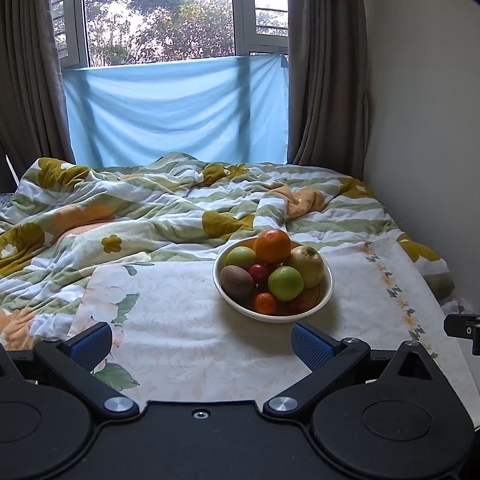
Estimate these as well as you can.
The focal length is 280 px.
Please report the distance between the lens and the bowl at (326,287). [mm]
The depth is 413 millimetres.
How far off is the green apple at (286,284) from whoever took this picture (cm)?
I'd say 37.9 centimetres.
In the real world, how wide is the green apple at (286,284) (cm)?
Just about 4.9 centimetres.
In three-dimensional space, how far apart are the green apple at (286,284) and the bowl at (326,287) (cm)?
Looks like 8.6 centimetres.
